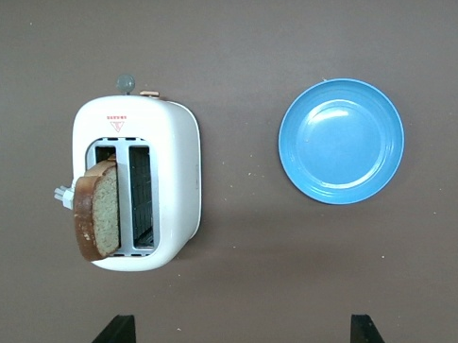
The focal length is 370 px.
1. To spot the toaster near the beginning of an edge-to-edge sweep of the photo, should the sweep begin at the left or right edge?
left
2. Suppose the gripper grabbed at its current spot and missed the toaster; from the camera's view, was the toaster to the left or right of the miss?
left
